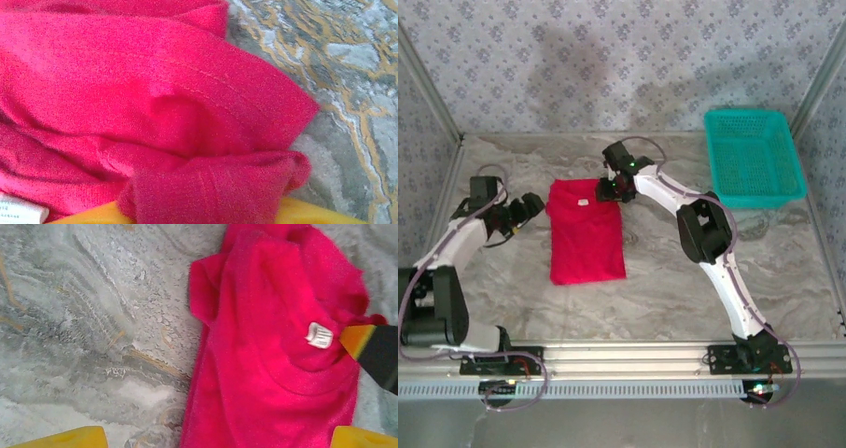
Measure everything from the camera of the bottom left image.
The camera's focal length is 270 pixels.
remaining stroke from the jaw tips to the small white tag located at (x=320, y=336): 14.1 centimeters
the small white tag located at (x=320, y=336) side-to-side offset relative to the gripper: right: 8.9 centimeters
